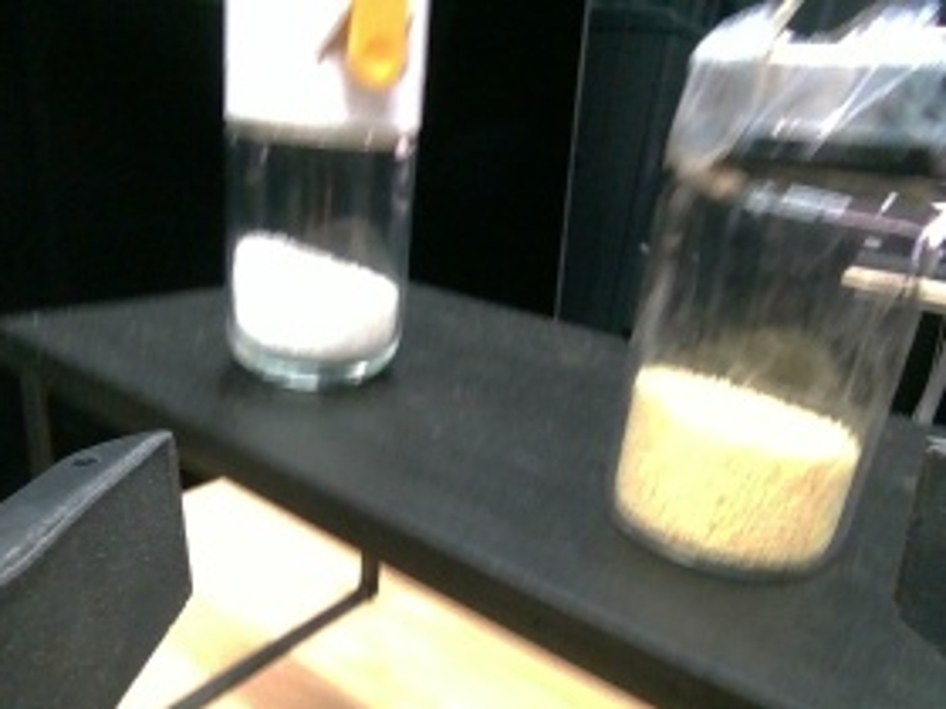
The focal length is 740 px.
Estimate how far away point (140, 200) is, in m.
1.15
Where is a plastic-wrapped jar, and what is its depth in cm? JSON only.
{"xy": [799, 238], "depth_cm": 13.9}
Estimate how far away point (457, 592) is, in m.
0.17
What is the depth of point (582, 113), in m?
1.49
